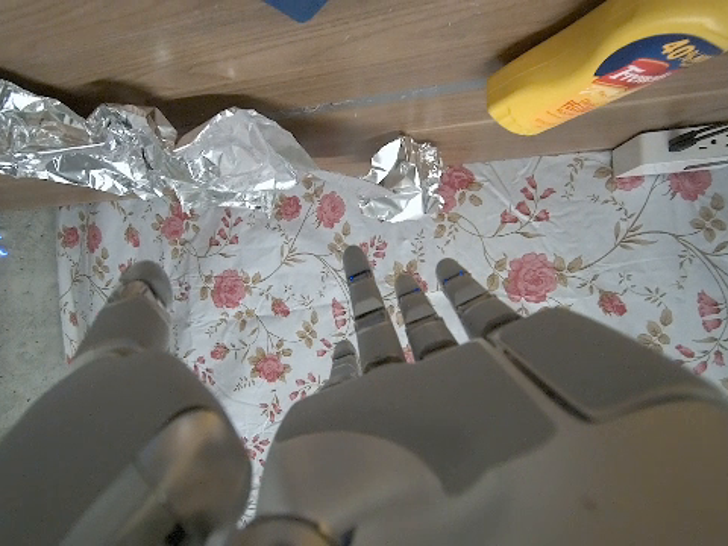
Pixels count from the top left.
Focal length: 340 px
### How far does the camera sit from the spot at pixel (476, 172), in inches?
24.8 in

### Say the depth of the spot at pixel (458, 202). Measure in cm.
63.5 cm

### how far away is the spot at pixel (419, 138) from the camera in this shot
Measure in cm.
50.4 cm

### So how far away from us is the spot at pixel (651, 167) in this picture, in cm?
55.6 cm

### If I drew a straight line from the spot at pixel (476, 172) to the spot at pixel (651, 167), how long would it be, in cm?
24.1 cm

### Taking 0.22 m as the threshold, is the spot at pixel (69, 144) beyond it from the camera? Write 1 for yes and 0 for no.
1

